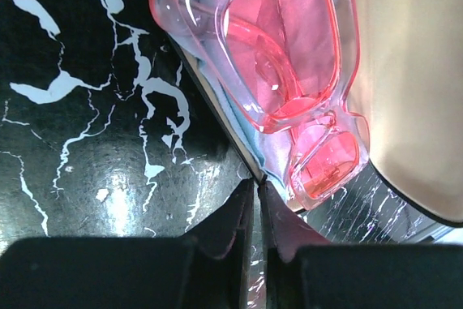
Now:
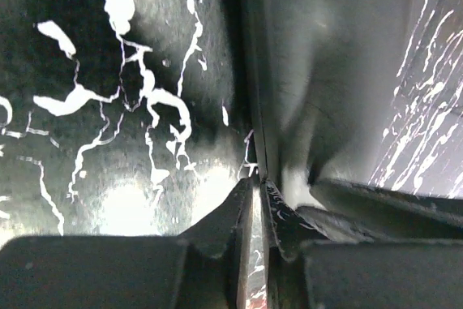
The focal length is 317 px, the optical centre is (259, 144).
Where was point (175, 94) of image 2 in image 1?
[173, 83]
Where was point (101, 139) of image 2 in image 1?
[90, 130]
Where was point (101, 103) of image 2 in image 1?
[90, 91]
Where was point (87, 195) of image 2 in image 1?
[74, 191]
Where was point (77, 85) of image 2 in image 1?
[62, 71]
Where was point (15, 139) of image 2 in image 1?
out of view
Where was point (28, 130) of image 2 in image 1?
[5, 120]
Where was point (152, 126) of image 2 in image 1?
[146, 117]
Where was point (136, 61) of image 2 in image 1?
[130, 45]
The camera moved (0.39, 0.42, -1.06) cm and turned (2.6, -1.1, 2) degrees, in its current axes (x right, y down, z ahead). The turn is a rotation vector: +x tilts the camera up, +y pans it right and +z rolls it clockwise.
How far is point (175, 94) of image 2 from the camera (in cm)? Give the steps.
Same point in image 1: (173, 83)
Lens distortion: small
Without the rotation = (173, 83) rotated by (-2.6, 1.1, -2) degrees = (178, 101)
Disparity in y = 101 − 94 = 7 px, too small to triangulate
Depth by eye ≈ 12.3 cm
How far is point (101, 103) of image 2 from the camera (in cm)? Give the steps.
Same point in image 1: (90, 91)
Lens distortion: small
Without the rotation = (90, 91) rotated by (-2.6, 1.1, -2) degrees = (97, 112)
Disparity in y = 112 − 103 = 9 px, too small to triangulate
Depth by eye ≈ 10.9 cm
